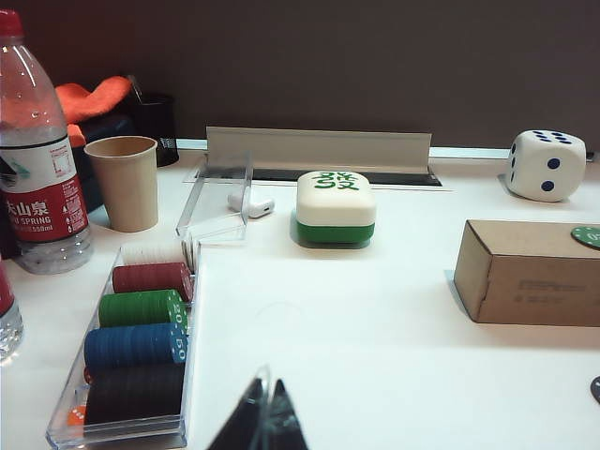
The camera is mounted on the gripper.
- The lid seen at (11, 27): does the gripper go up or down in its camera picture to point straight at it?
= up
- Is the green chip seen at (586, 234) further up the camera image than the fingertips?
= yes
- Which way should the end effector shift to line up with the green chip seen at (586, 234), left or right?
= right
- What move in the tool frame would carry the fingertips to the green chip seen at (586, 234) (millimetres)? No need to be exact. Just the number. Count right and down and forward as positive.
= 245, 105, 254
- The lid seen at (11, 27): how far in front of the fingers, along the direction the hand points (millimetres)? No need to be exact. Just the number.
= 300
